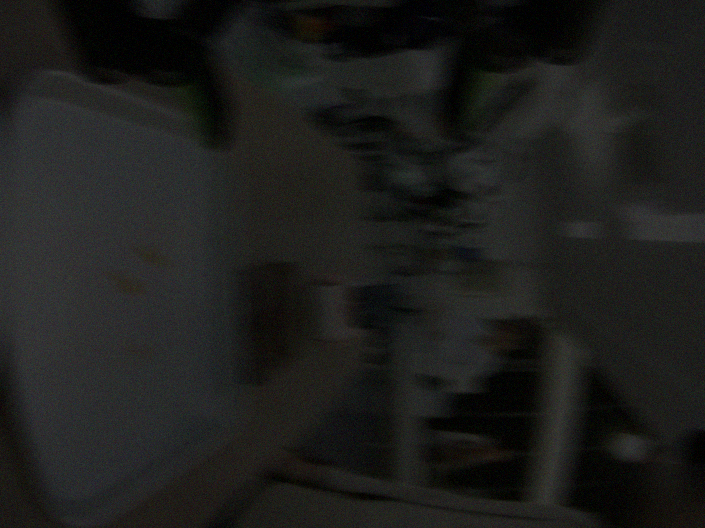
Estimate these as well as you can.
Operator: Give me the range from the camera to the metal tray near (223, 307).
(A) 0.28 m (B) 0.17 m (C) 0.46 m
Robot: C
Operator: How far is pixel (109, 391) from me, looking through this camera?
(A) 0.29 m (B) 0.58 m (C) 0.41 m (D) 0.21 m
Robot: A
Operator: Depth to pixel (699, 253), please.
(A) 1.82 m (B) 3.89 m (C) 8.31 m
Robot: A
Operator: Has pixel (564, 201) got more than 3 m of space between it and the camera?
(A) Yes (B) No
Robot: A
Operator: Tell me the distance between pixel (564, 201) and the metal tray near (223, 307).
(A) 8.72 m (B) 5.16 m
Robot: B
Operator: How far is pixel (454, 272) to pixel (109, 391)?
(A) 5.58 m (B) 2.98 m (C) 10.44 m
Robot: A
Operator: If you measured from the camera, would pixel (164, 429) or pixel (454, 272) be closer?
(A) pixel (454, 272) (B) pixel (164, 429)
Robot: B
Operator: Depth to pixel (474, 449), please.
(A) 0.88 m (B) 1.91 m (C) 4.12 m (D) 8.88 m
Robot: C
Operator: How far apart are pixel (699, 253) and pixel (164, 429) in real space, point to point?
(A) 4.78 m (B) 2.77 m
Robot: B
